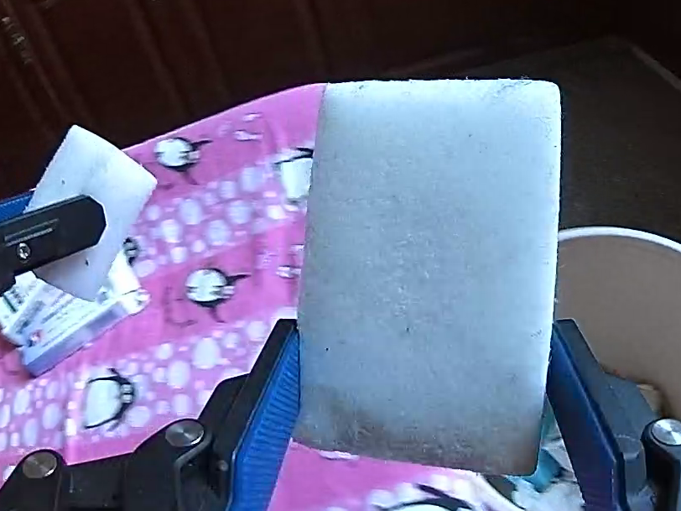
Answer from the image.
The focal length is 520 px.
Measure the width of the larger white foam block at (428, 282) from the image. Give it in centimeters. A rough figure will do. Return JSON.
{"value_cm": 5}

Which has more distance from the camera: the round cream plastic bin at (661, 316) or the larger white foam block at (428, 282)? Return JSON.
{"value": "round cream plastic bin"}

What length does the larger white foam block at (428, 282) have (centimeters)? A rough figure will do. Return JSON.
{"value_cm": 8}

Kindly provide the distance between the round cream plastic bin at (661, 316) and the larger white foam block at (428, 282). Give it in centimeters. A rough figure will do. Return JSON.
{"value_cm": 43}

